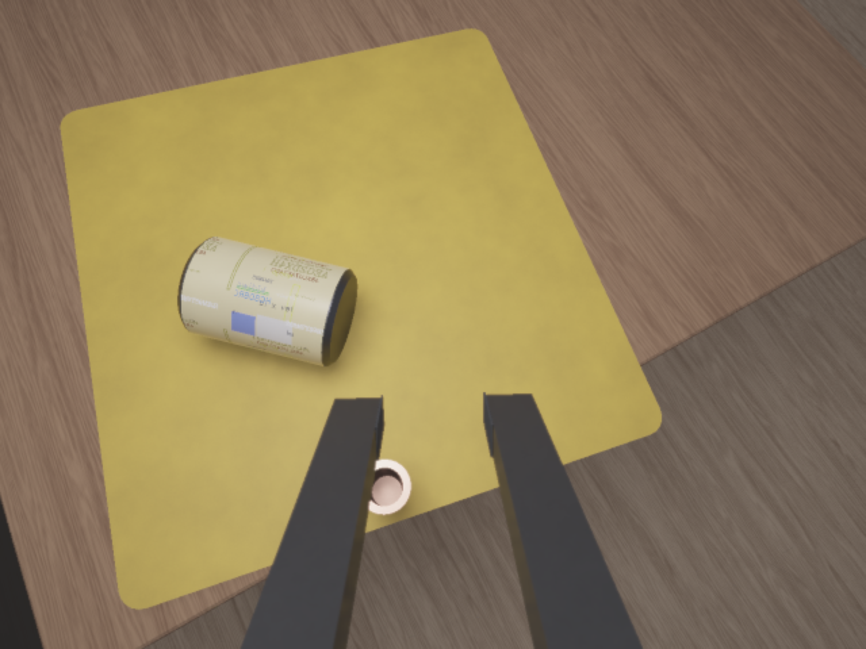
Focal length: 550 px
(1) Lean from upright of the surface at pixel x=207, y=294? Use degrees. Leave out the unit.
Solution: 63
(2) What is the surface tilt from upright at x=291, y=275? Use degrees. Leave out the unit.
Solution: 73
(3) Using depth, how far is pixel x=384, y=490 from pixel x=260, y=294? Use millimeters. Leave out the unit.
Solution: 165
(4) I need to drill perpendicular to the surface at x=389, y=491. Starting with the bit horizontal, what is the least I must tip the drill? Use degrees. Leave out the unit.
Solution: 90
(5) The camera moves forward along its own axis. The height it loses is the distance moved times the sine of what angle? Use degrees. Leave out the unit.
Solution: 70
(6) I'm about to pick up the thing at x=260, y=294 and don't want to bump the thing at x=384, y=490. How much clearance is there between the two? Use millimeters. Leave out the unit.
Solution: 80
